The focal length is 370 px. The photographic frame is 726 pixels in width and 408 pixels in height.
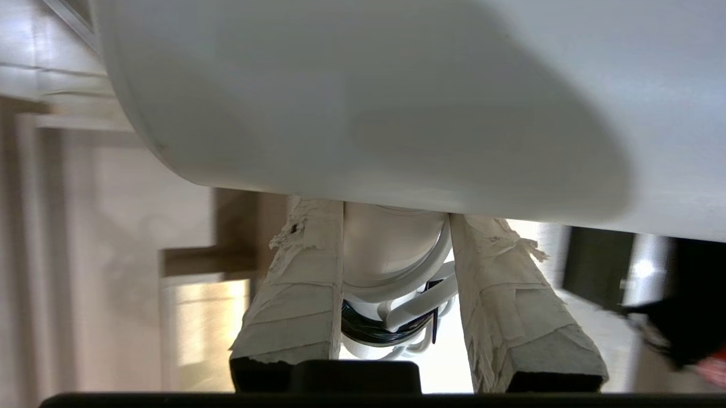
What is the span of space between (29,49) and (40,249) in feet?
1.744

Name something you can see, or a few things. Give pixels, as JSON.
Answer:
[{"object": "coiled white cord", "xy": [409, 302]}]

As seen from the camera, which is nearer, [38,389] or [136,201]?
[38,389]

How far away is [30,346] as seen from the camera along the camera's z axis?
571 millimetres

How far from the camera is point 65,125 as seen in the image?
1.912 feet

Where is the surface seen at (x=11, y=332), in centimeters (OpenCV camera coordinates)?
(-50.7, 18.6, 53.7)

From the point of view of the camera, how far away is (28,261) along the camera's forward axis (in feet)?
1.904

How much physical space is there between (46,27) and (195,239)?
0.600 meters

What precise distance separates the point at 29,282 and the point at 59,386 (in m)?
0.207

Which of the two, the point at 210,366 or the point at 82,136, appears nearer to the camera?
the point at 82,136

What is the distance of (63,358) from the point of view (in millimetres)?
659

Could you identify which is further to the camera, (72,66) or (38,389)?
(72,66)

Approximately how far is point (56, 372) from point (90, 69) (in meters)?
0.677

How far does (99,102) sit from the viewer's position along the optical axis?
90.9cm

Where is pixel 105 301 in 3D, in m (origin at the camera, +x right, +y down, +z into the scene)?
(-0.518, 0.196, 0.746)

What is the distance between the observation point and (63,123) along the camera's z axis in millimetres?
579

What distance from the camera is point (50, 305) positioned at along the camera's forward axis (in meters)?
0.631

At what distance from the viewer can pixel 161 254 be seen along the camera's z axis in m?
0.778
